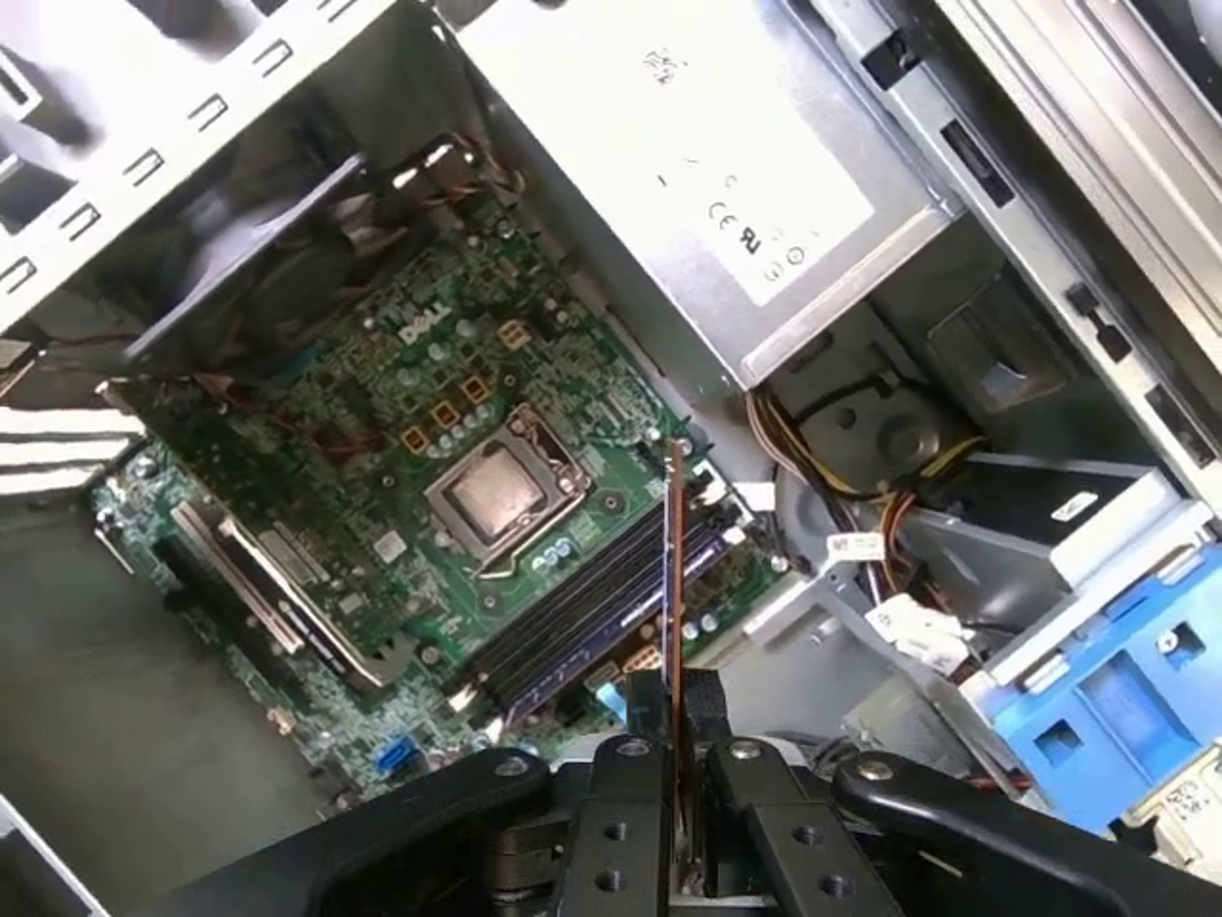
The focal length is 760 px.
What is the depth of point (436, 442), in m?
0.358
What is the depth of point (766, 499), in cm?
36.2
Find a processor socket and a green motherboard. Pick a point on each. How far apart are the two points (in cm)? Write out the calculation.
Processor socket: pixel (520, 482), depth ≈ 35.5 cm
Green motherboard: pixel (434, 467), depth ≈ 35.9 cm
Offset across the image ≈ 4.2 cm
Depth offset = 35.9 − 35.5 = 0.4 cm
Total distance = √(offset across the image² + depth offset²) = √(4.2² + 0.4²) = 4.2 cm
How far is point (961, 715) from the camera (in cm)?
24.8
